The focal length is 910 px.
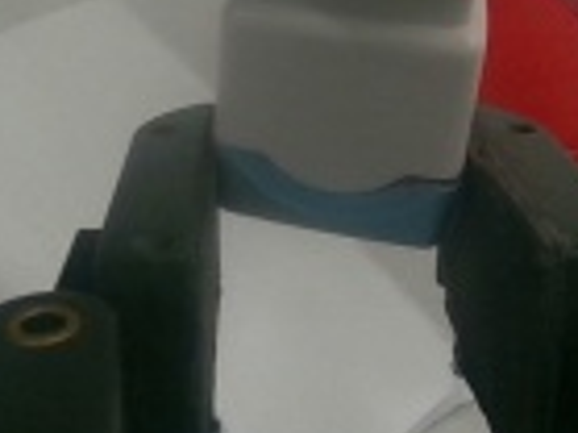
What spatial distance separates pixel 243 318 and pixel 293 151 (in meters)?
0.075

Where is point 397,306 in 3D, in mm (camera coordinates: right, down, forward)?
(19, 16, 167)

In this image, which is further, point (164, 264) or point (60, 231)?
point (60, 231)

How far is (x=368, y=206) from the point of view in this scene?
0.292 ft

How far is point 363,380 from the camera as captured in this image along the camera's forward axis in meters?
0.156

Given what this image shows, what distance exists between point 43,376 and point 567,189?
0.160 feet

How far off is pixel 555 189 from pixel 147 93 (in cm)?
11.1

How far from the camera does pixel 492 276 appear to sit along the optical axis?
8.3cm

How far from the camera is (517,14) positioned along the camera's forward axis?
20.7 cm

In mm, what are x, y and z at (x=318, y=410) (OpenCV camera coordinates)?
(4, 31, 151)

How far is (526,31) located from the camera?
0.672 feet

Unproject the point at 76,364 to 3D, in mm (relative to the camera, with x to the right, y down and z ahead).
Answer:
(-15, 10, 62)

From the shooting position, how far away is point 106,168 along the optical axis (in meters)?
0.165

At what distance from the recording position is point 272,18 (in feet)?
0.237

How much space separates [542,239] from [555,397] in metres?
0.013

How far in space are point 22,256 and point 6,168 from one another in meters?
0.018

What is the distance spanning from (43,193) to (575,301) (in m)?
0.108

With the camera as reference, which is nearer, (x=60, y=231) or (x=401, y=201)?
(x=401, y=201)

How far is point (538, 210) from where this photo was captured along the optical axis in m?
0.078

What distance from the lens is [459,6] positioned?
77 millimetres
